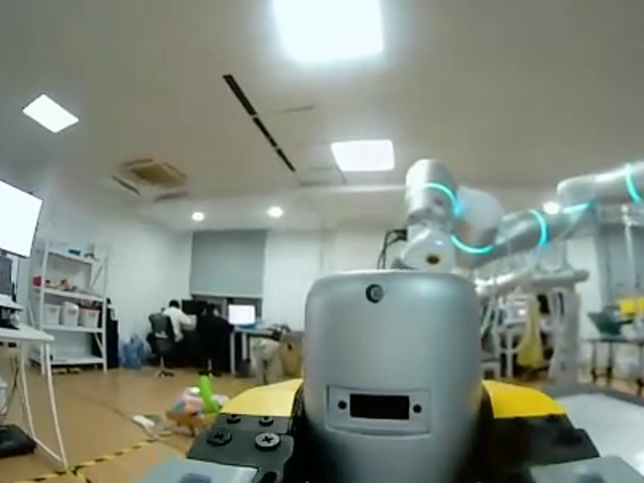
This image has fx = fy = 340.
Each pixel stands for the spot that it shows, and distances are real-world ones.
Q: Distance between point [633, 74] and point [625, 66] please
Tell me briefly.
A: The Euclidean distance from point [633, 74] to point [625, 66] measures 15cm.
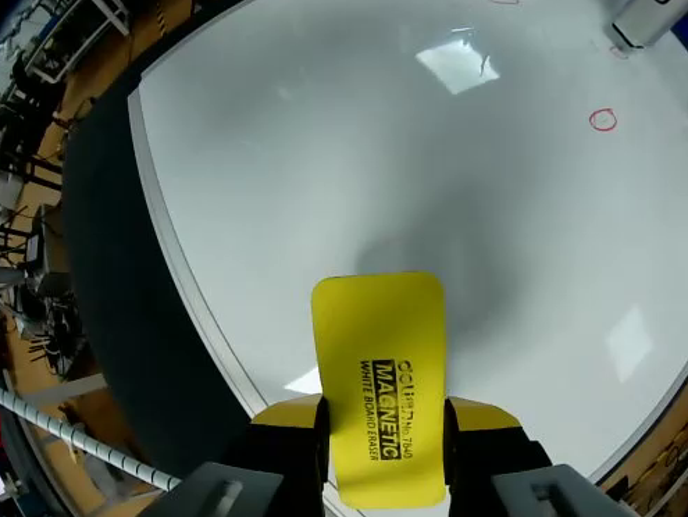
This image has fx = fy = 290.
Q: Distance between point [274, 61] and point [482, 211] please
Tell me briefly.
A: The Euclidean distance from point [274, 61] to point [482, 211] measures 20cm.
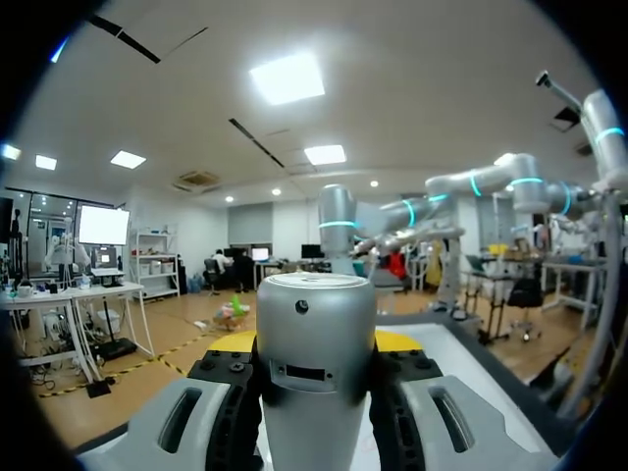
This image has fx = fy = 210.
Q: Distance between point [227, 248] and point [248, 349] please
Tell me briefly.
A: The Euclidean distance from point [227, 248] to point [248, 349] measures 587cm.
